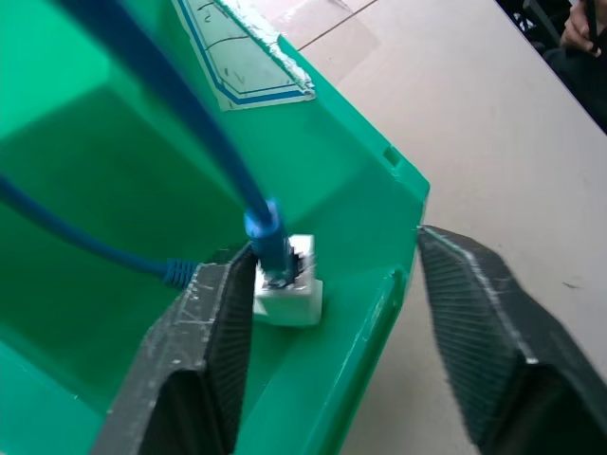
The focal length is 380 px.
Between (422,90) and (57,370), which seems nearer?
(57,370)

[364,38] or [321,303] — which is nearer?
[321,303]

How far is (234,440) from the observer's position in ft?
0.234

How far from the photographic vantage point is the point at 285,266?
117 mm

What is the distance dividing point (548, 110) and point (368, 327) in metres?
0.399

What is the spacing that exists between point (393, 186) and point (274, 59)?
61mm

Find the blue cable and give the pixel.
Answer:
(270, 237)

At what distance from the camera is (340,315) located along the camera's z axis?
0.146 meters

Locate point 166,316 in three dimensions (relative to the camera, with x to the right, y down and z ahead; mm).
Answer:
(-24, 16, 66)

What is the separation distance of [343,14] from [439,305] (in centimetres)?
28.0

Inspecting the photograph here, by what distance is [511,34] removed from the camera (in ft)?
1.457

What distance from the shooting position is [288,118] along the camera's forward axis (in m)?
0.140

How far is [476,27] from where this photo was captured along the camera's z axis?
15.78 inches

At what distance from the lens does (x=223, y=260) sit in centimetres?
8.0

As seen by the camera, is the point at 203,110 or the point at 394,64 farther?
the point at 394,64

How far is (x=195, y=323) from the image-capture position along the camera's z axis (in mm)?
64

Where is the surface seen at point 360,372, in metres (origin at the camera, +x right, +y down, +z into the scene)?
(0.019, 0.049, 0.126)

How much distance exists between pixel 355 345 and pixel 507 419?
0.067m

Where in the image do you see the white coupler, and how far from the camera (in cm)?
(289, 295), 12.9 cm
